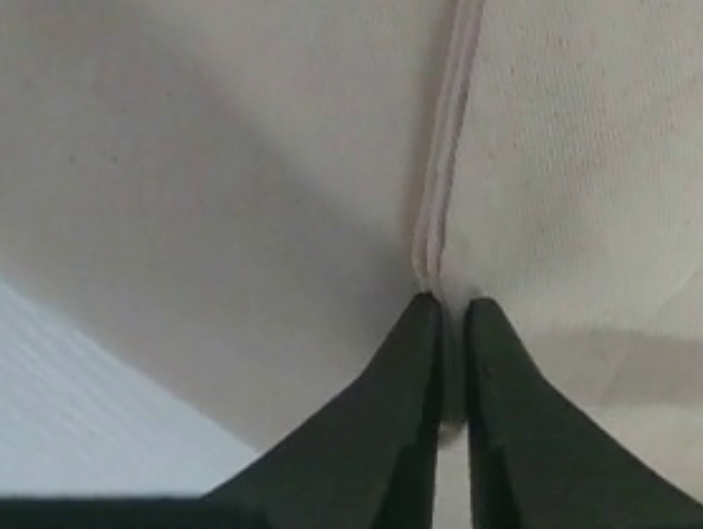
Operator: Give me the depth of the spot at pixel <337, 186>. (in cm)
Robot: Approximately 15.8 cm.
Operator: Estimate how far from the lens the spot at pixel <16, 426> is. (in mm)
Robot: 213 mm or so.
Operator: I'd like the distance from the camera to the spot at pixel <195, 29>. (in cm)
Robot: Maybe 14.7 cm.
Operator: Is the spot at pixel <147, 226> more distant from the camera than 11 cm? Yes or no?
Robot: Yes
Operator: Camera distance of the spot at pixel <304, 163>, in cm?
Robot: Somewhere near 15.7 cm.
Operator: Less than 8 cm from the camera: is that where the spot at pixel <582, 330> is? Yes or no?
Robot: No
